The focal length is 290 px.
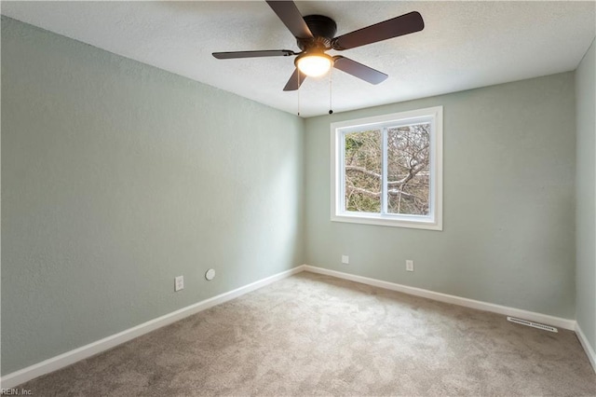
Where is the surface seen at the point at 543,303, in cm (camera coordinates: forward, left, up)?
(266, -224, -96)

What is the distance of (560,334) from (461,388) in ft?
4.45

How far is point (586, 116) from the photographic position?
7.26 ft

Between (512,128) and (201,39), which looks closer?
(201,39)

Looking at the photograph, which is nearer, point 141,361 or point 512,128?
point 141,361

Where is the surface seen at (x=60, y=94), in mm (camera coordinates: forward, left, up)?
(1988, 1617, 708)

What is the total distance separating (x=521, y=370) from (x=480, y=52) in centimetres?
226

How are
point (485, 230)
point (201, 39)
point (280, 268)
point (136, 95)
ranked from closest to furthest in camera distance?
point (201, 39) < point (136, 95) < point (485, 230) < point (280, 268)

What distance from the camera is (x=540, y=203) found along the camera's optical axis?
2646 mm

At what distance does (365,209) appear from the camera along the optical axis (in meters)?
3.90

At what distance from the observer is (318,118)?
4.14 m

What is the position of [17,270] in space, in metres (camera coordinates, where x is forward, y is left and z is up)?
(1.83, 1.77, -0.45)

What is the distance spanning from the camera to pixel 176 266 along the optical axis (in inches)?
107

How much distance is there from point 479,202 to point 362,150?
4.99 ft

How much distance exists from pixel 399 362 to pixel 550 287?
1.69 meters

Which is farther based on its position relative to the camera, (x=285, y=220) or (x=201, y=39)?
(x=285, y=220)

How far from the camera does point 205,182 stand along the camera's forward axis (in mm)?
2951

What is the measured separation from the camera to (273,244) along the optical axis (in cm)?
379

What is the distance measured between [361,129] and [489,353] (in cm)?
274

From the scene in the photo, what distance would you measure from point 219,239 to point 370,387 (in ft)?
6.46

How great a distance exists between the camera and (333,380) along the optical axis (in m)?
1.88

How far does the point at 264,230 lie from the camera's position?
12.0 feet

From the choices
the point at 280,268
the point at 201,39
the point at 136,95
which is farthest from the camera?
the point at 280,268
